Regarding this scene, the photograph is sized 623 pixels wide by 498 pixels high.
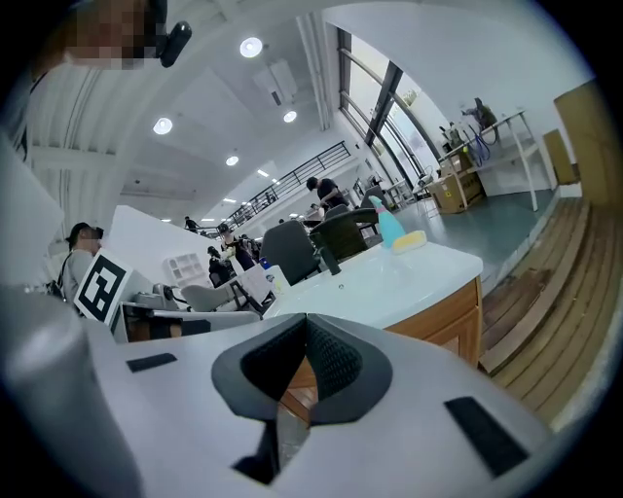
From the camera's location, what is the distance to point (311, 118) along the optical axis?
16.392 ft

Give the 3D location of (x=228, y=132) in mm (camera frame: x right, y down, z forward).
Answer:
(-2758, -3880, 3993)

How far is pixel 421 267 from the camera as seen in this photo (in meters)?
0.28

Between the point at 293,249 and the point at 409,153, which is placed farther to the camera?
the point at 409,153

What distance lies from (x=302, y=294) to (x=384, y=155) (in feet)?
17.09

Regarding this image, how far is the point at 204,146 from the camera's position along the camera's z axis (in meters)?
3.96

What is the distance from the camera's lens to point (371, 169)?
4.83 m

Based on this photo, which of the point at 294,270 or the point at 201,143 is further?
the point at 201,143

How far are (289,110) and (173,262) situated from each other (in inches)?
242.35

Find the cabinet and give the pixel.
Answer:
(451, 309)

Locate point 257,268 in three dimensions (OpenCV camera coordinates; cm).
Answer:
(-68.3, 32.2, 191.1)

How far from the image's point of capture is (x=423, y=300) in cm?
20.1

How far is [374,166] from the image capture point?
458.4cm

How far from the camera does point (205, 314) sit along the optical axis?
0.389ft

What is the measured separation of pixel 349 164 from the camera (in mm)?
5610

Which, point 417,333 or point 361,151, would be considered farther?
point 361,151

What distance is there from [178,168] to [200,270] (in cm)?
400.0

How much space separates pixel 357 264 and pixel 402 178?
15.363 ft
